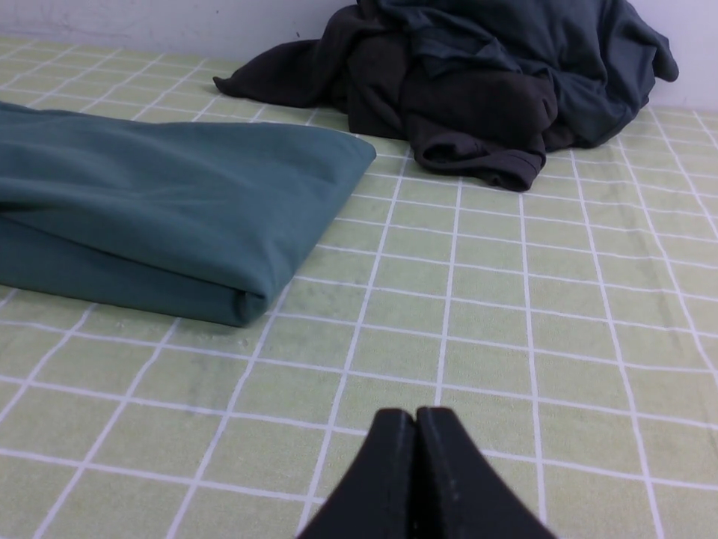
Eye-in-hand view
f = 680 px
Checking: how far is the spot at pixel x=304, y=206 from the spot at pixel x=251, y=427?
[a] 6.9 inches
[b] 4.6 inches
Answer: [a]
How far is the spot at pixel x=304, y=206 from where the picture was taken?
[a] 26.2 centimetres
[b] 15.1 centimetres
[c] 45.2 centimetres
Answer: [c]
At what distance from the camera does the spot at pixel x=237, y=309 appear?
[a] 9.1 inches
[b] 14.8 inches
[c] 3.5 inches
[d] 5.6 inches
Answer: [b]
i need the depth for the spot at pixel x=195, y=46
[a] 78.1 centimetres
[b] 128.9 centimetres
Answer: [a]
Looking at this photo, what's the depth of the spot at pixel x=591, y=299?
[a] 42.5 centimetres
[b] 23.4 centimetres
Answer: [a]
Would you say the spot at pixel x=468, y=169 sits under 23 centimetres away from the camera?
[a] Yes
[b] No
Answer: [b]
